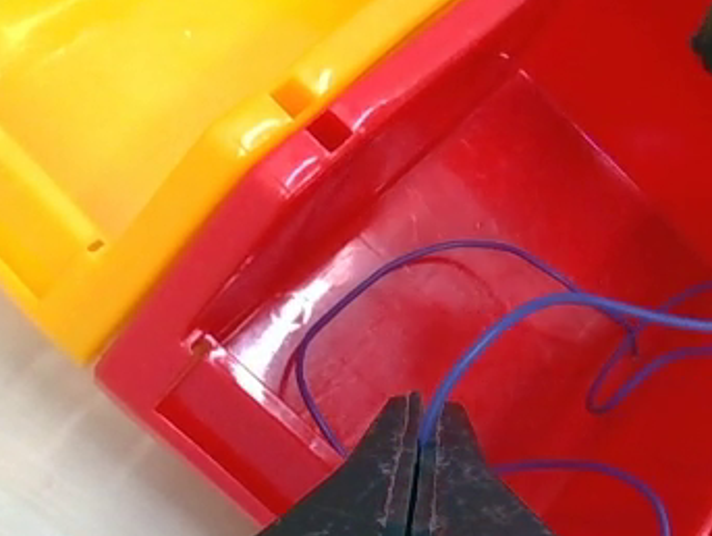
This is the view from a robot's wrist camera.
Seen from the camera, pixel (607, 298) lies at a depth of 10 in.
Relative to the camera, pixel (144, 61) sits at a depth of 9 in.
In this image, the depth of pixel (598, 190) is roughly 10 in.
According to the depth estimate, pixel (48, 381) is 8 in from the camera.
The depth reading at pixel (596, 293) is 10 in.
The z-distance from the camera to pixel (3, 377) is 8 in.
